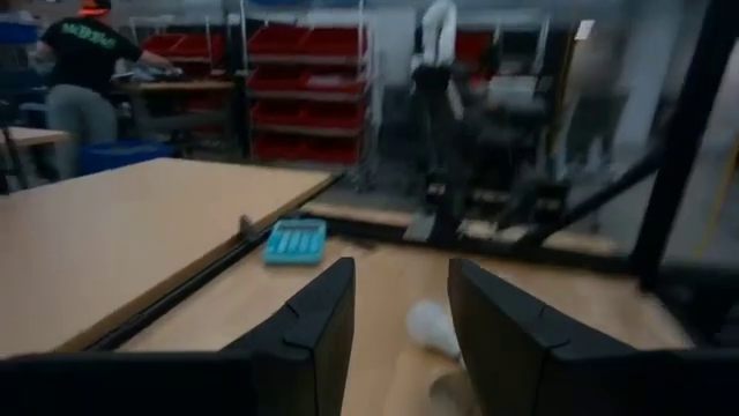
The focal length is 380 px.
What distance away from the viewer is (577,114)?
8.064 ft

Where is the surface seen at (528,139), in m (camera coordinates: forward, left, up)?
(0.516, -0.215, 0.100)

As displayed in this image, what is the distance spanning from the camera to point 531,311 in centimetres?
7.3

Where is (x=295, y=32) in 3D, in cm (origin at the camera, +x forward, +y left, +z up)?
(323.2, 67.3, 155.3)

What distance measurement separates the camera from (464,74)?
693 millimetres

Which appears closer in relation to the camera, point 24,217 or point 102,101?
point 24,217

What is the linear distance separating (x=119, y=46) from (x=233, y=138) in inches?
41.90

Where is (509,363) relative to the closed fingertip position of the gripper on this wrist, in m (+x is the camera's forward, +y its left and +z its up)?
(-0.037, -0.017, -0.011)

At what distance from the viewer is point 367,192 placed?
11.017 ft

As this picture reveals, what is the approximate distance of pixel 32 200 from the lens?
0.921 metres

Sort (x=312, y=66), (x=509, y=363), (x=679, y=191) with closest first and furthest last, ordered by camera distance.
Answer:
(x=509, y=363) → (x=679, y=191) → (x=312, y=66)

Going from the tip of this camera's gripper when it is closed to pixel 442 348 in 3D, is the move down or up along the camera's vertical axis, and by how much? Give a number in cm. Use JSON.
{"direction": "down", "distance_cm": 15.4}

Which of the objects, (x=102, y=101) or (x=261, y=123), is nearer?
(x=102, y=101)

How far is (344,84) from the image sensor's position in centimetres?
318.3

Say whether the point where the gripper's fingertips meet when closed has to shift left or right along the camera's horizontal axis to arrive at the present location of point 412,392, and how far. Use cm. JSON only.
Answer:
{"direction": "right", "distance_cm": 3.5}

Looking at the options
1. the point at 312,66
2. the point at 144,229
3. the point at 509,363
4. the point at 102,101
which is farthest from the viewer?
the point at 312,66

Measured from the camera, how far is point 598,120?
2444 millimetres

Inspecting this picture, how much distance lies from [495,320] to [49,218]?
1046mm

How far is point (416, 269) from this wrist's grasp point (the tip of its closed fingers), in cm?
58.8

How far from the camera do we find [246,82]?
3.276 metres

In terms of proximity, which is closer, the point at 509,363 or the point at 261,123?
the point at 509,363

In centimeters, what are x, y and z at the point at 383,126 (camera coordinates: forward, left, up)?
(347.2, -10.5, 79.0)

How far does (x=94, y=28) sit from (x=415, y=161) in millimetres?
2596

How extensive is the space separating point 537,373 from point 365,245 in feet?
2.327

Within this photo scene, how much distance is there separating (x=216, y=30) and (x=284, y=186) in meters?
3.019

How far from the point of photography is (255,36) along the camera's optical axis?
3278 millimetres

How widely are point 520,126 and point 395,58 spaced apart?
3.134m
